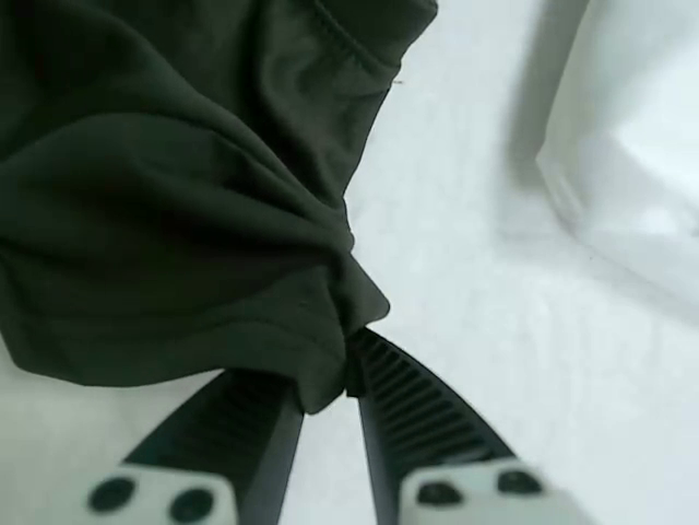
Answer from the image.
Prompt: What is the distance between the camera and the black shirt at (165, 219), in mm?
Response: ~127 millimeters.

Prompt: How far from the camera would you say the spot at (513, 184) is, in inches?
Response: ~6 inches.

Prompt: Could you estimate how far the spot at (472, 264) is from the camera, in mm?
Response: ~151 millimeters.

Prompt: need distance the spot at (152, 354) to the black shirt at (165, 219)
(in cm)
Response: ~4 centimeters.

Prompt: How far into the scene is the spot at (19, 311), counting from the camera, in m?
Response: ~0.13 meters.

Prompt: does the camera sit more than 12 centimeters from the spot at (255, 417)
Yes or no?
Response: No.

